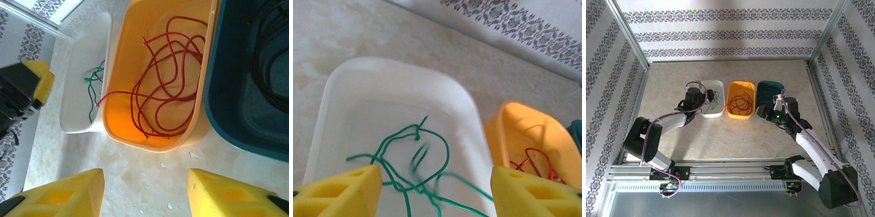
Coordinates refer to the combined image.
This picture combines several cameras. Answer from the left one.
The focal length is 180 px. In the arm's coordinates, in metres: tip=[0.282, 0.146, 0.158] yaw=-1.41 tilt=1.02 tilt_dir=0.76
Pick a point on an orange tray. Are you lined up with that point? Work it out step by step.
Orange tray: at (118, 122)
Spot straight below the gripper: (235, 173)
Offset right in the picture ≈ -0.148 m
Offset up in the picture ≈ 0.077 m
Picture right, in the arm's axes = (cos(yaw), sin(yaw)) = (cos(-1.41), sin(-1.41)) = (0.160, -0.987)
Picture up, in the arm's axes = (-sin(yaw), cos(yaw)) = (0.987, 0.160)
Move = offset right × picture right + offset up × picture up = -0.148 × (0.160, -0.987) + 0.077 × (0.987, 0.160) = (0.052, 0.158) m
New position = tip + move = (0.282, 0.146) + (0.052, 0.158) = (0.334, 0.304) m
Distance to move = √(0.052² + 0.158²) = 0.166 m
Lined up (within 0.02 m)? 0.166 ≥ 0.02, so no
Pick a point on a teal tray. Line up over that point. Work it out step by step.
Teal tray: at (235, 112)
Spot straight below the gripper: (235, 173)
Offset right in the picture ≈ 0.014 m
Offset up in the picture ≈ 0.065 m
Picture right, in the arm's axes = (cos(yaw), sin(yaw)) = (cos(-1.41), sin(-1.41)) = (0.160, -0.987)
Picture up, in the arm's axes = (-sin(yaw), cos(yaw)) = (0.987, 0.160)
Move = offset right × picture right + offset up × picture up = 0.014 × (0.160, -0.987) + 0.065 × (0.987, 0.160) = (0.066, -0.003) m
New position = tip + move = (0.282, 0.146) + (0.066, -0.003) = (0.348, 0.143) m
Distance to move = √(0.066² + (-0.003)²) = 0.066 m
Lined up before the move (within 0.02 m)? 0.066 ≥ 0.02, so no
